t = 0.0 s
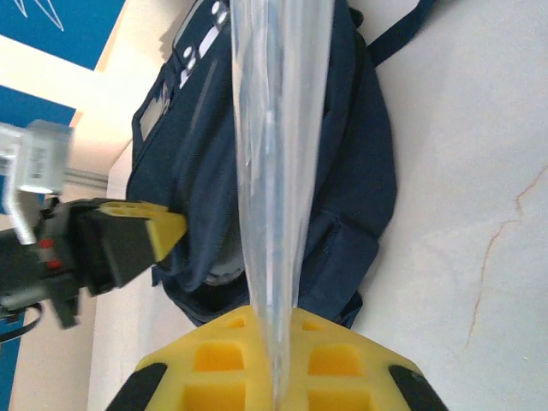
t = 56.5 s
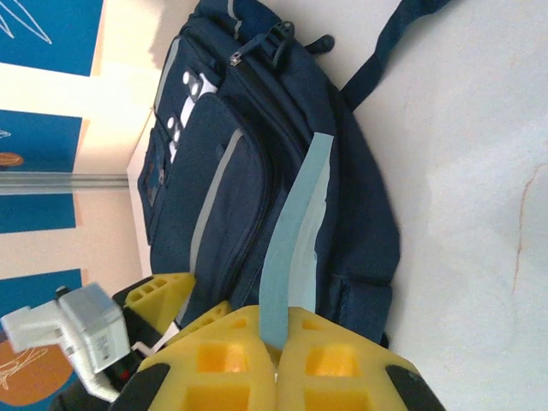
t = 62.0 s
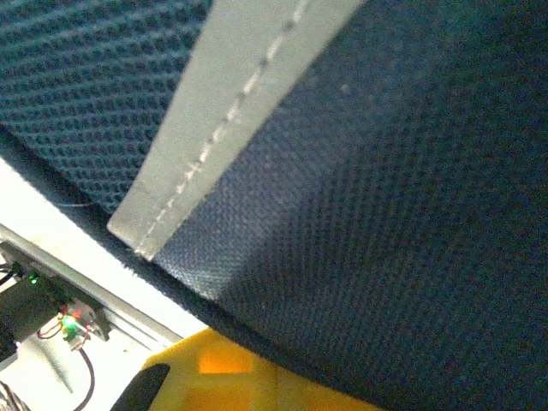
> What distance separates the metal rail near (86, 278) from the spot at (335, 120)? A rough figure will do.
It comes to 0.38 metres.
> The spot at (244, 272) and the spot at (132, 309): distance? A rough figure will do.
The distance is about 0.31 metres.
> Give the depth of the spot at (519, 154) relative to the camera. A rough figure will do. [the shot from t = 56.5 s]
The depth is 0.19 metres.
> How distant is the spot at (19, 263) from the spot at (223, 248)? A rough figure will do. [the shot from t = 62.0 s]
I'd say 0.48 metres.
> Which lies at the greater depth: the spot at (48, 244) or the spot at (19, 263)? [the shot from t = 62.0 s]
The more distant is the spot at (19, 263).
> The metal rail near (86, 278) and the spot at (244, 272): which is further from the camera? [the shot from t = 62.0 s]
That's the metal rail near (86, 278).
